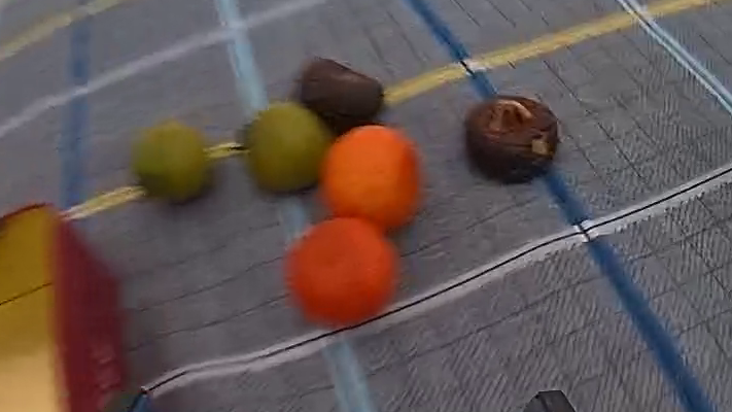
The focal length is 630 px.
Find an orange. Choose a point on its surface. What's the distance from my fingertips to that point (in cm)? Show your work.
Where the fingertips would meet: at (336, 395), depth ≈ 13.1 cm
Orange: at (372, 168), depth ≈ 22.4 cm
Ahead = object depth - fingertip depth = 22.4 - 13.1 = 9.3 cm
Right of the fingertips ≈ 1.3 cm
Down from the fingertips ≈ -5.7 cm
Distance = sqrt(ahead^2 + right^2 + down^2) = sqrt(9.3^2 + 1.3^2 + (-5.7)^2) = 11.0 cm
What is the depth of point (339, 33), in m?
0.335
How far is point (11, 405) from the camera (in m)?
0.236
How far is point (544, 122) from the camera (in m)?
0.240
